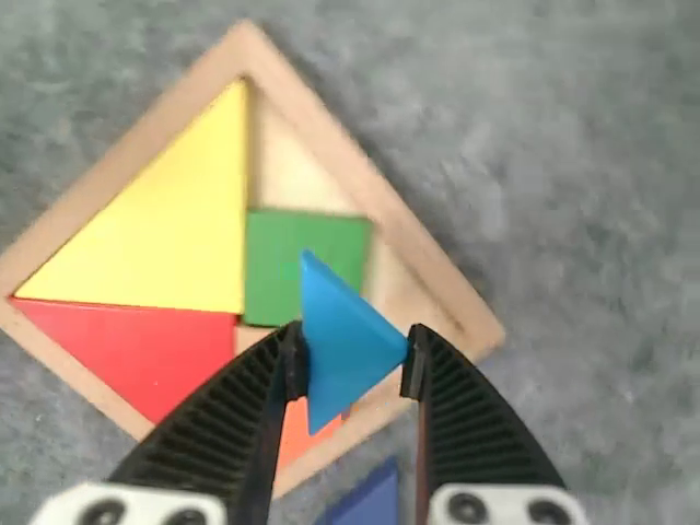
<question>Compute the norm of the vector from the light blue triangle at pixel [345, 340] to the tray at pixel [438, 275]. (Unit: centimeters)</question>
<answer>5.6 cm</answer>
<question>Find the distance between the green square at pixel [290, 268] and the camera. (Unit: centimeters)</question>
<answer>15.3 cm</answer>
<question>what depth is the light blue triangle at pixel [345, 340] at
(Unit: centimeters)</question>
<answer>11.3 cm</answer>
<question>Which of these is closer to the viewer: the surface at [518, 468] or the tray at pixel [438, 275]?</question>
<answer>The surface at [518, 468]</answer>
